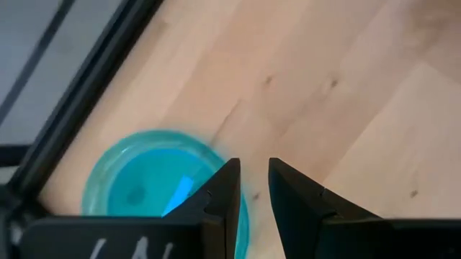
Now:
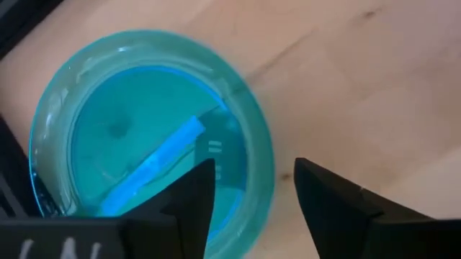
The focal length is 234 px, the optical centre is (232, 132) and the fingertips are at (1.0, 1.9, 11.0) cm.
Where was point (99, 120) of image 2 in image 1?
[124, 196]
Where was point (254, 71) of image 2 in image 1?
[212, 137]
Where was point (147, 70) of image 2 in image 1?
[146, 156]
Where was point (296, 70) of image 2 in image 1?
[237, 127]
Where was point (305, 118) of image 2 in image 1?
[254, 155]
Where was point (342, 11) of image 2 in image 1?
[252, 83]
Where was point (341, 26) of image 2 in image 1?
[255, 93]
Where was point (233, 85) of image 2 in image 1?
[201, 150]
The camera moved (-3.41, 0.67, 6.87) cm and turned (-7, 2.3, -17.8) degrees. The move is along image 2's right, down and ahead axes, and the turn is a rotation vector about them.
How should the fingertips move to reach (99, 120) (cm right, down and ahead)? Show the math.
Same point in image 1: (124, 196)
Lens distortion: small, but the parallax is too slight for a reliable depth
Depth by eye ≈ 14.6 cm
Right of the camera = (x - centre x) × depth / focal length = (99 - 232) × 14.6 / 234 = -8.3 cm
Down from the camera = (y - centre y) × depth / focal length = (120 - 132) × 14.6 / 234 = -0.7 cm
Offset = (right, down, depth) - fingertips = (-8.3, -0.7, 14.6) - (1.0, 1.9, 11.0) = (-9.3, -2.6, 3.6) cm
Would the fingertips close on that exact spot? no
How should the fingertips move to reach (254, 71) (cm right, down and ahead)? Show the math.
Same point in image 1: (212, 137)
Lens distortion: small
With the camera's turn undone = (212, 137) rotated by (7, -2.3, 17.8) degrees = (206, 101)
Parallax in x = 206 - 254 = -48 px
Pixels from centre = 206 - 232 = -26 px
Depth = (focal length × move right - pixels from centre × move ahead) / parallax = (234 × (-3.41) - (-26) × 6.87) / (-48) = (-797.94 - (-178.62)) / (-48) = -619.32 / (-48) = 12.9 cm
Right of the camera = (x - centre x) × depth / focal length = (254 - 232) × 12.9 / 234 = 1.2 cm
Down from the camera = (y - centre y) × depth / focal length = (71 - 132) × 12.9 / 234 = -3.4 cm
Offset = (right, down, depth) - fingertips = (1.2, -3.4, 12.9) - (1.0, 1.9, 11.0) = (0.2, -5.3, 1.9) cm
Would the fingertips close on that exact spot? no
